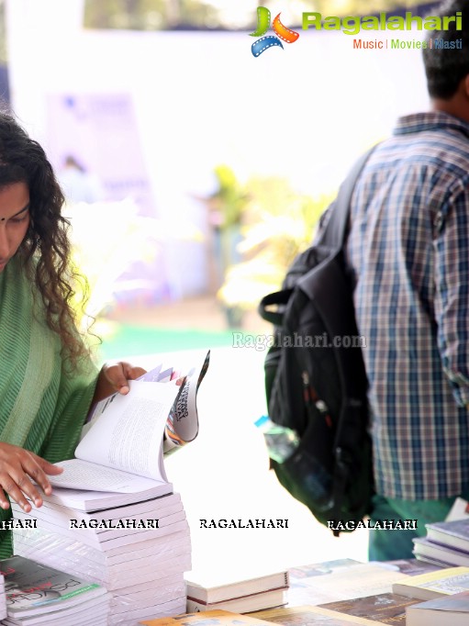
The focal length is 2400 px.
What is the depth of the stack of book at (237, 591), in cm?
328.6
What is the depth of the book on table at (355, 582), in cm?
340.9
